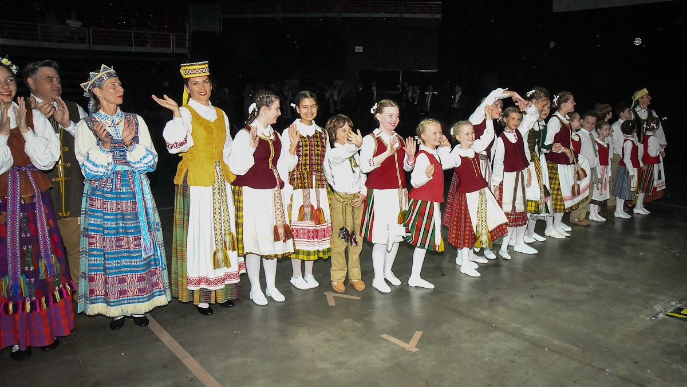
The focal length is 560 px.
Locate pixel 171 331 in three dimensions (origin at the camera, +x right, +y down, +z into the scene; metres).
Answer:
(-1.10, 0.88, 3.60)

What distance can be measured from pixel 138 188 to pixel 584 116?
4959 millimetres

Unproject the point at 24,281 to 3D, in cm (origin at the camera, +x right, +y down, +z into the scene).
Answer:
(-179, 49, 317)

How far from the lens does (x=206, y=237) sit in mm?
3654

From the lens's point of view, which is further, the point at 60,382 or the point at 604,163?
the point at 604,163

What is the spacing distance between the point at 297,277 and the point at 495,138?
249 cm

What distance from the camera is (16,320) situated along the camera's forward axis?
10.4 ft

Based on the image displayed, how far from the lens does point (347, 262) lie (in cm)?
500

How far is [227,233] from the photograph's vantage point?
3734 mm

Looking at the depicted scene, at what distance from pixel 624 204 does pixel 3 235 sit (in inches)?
275

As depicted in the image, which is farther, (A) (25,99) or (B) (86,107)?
(B) (86,107)

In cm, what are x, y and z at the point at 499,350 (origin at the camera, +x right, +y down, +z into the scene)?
(92, 93, 335)

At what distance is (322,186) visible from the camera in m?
4.14

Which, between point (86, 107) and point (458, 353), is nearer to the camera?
point (458, 353)

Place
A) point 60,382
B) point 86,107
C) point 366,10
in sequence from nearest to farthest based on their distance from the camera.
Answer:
point 60,382
point 86,107
point 366,10

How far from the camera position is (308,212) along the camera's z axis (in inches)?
161

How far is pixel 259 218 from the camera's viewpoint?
3871mm

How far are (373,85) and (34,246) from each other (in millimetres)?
12011

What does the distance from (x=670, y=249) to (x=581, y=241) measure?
811 mm

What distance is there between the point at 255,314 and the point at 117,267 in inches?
38.3

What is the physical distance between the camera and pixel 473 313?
3904mm

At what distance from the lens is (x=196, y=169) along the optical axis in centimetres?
361

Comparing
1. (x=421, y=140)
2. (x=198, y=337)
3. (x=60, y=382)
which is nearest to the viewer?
(x=60, y=382)
